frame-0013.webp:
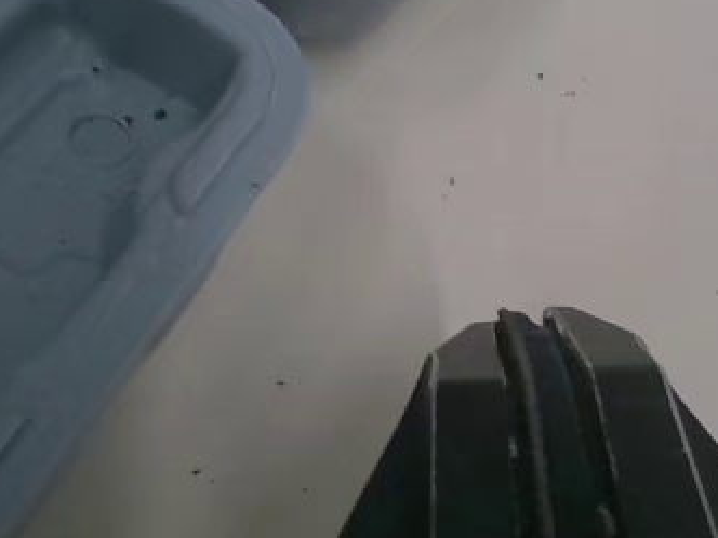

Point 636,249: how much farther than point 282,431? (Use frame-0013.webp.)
around 0.8 in

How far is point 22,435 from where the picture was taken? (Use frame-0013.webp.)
around 3.2 in

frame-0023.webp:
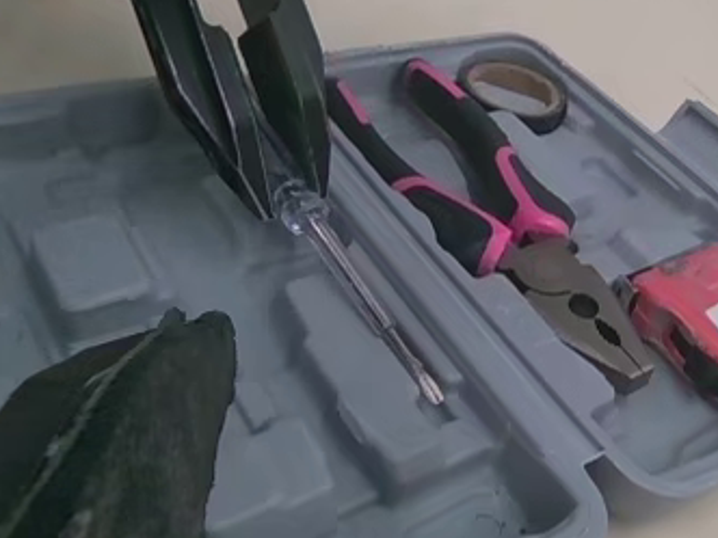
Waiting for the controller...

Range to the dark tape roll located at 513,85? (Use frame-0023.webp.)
around 12.9 in

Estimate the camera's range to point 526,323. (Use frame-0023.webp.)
around 8.8 in

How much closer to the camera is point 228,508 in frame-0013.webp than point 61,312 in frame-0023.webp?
4.5 in

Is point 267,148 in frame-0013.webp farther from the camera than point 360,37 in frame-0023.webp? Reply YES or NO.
NO

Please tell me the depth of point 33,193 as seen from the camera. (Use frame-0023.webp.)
around 9.6 in

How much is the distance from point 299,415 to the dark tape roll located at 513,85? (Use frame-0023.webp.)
around 7.2 in

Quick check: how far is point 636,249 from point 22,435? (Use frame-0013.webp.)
around 3.1 in

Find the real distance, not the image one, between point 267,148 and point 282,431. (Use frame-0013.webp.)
around 1.3 in

